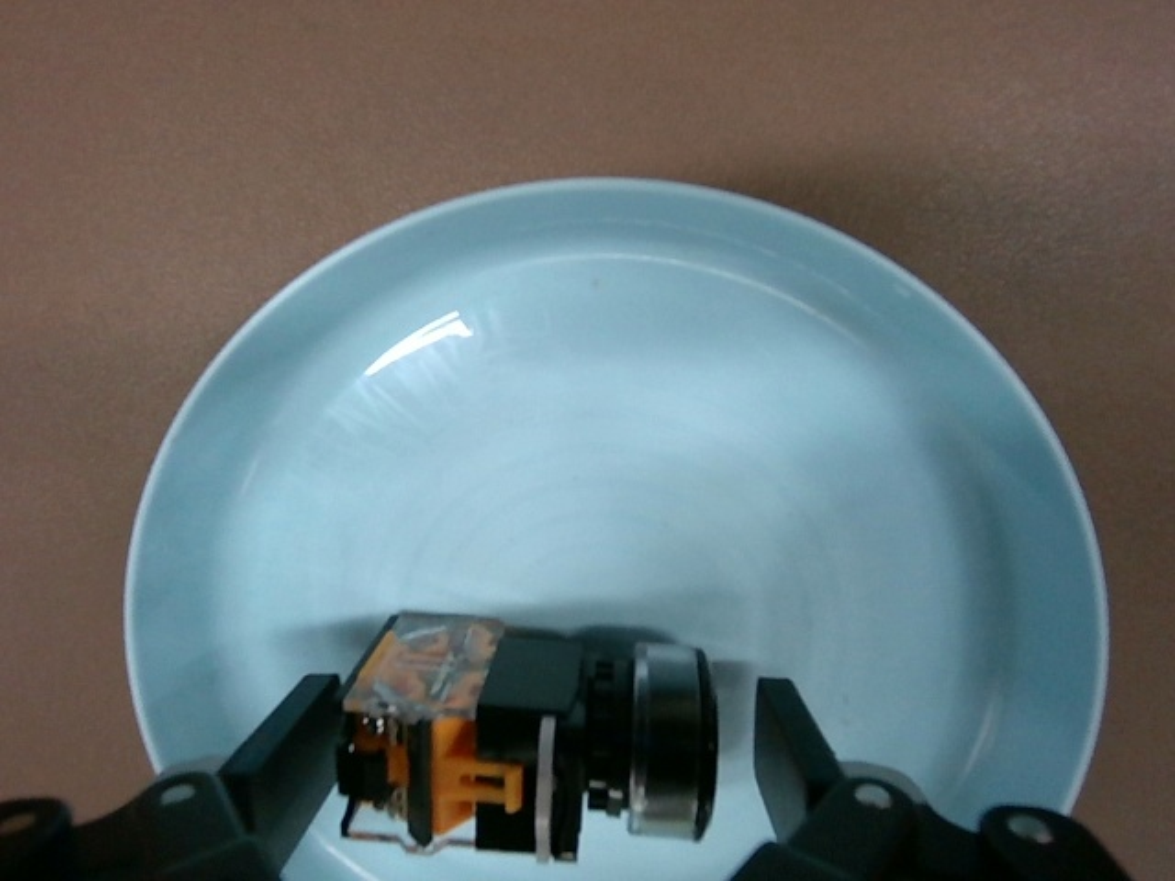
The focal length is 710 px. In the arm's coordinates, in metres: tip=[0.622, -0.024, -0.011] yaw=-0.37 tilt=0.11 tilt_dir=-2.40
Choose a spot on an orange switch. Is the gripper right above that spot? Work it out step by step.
Orange switch: pixel (524, 746)
Spot straight below the gripper: (548, 717)
Gap right in the picture ≈ 0.001 m
Gap up in the picture ≈ 0.020 m, ignoring height (the point only appears below the landing spot because of the viewpoint)
Picture right, in the arm's axes = (cos(yaw), sin(yaw)) = (cos(-0.37), sin(-0.37)) = (0.932, -0.362)
Picture up, in the arm's axes = (-sin(yaw), cos(yaw)) = (0.362, 0.932)
Move = gap right × picture right + gap up × picture up = 0.001 × (0.932, -0.362) + 0.020 × (0.362, 0.932) = (0.008, 0.018) m
New position = tip + move = (0.622, -0.024) + (0.008, 0.018) = (0.630, -0.006) m
Distance to move = √(0.008² + 0.018²) = 0.01970 m
Lined up (within 0.02 m)? 0.01970 < 0.02, so yes
